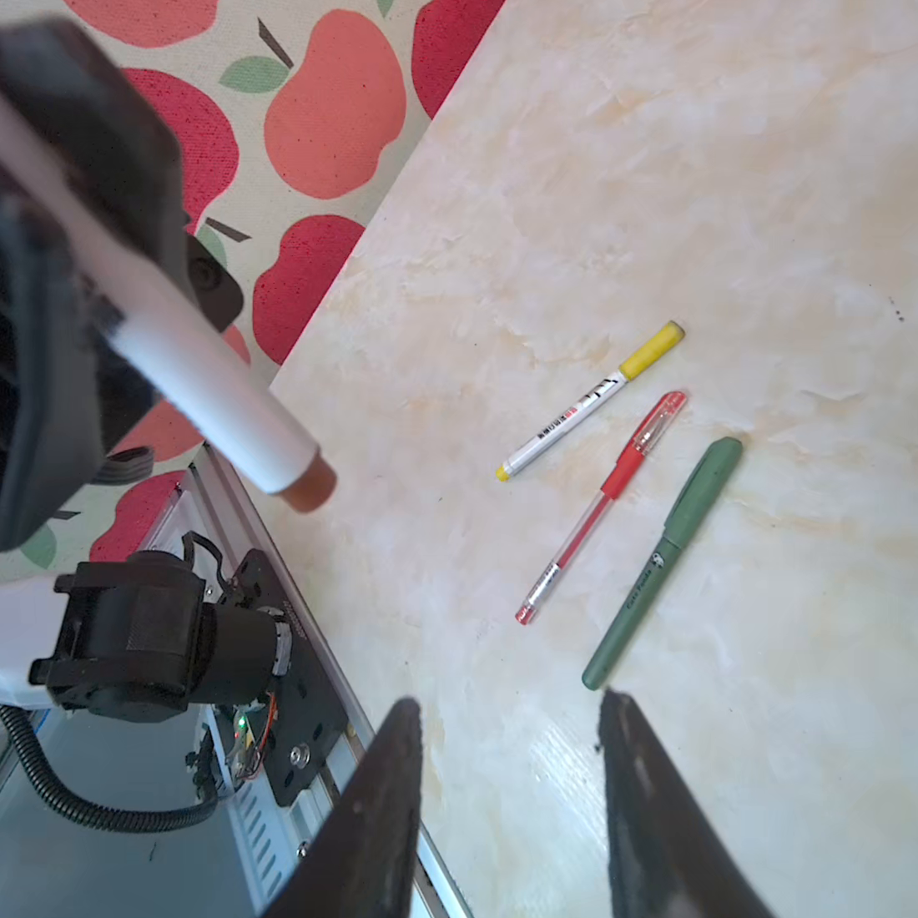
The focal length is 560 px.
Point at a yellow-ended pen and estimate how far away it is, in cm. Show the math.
Location: (664, 340)
Opposite edges: (499, 479), (679, 327)
Span in pixels = √((679 - 499)² + (479 - 327)²) = 236 px
True span ≈ 14.2 cm
Depth = focal length × true span / span in pixels = 560 × 14.2 / 236 = 33.7 cm
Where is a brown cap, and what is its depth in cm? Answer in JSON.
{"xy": [320, 476], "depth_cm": 8.7}
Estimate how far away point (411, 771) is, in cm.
8.5
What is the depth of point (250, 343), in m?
0.649
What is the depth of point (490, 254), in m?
0.472
